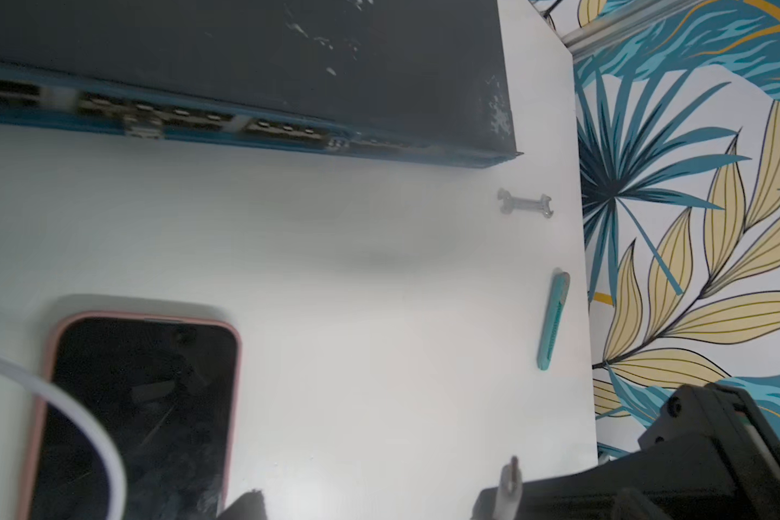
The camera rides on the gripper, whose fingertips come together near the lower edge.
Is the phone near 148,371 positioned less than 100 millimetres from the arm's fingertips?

no

